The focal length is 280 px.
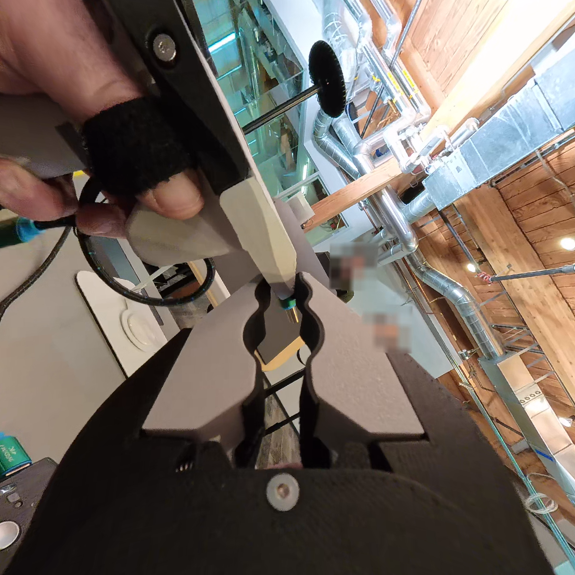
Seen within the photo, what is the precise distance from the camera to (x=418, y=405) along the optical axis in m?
0.07

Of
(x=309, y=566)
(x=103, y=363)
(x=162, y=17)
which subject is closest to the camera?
(x=309, y=566)

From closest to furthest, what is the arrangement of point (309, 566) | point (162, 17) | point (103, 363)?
point (309, 566) → point (162, 17) → point (103, 363)

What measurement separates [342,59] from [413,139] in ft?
3.45

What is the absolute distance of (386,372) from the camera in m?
0.08

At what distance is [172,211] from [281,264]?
4.5 centimetres

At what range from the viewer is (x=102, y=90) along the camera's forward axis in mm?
79

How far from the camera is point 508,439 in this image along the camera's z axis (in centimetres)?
458.8

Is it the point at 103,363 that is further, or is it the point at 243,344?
the point at 103,363

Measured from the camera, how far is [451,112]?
2.33 m

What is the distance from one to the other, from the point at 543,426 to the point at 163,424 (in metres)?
4.26

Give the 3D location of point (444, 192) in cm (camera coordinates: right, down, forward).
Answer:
(131.6, -78.6, 241.2)

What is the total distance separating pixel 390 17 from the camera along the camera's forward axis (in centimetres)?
264.2

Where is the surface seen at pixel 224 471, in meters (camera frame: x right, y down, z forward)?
(-0.012, 0.035, 0.050)

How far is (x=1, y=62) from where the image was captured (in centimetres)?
7.9

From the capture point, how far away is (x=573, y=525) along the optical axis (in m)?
4.52

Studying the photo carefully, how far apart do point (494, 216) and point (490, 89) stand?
1.33m

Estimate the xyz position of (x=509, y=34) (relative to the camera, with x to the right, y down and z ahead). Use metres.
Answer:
(1.282, -1.457, 1.729)

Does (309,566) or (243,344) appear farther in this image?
(243,344)

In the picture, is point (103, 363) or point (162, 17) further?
point (103, 363)

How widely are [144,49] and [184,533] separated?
0.11 metres

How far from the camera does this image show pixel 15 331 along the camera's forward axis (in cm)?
27.0

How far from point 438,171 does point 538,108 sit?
2.831 feet
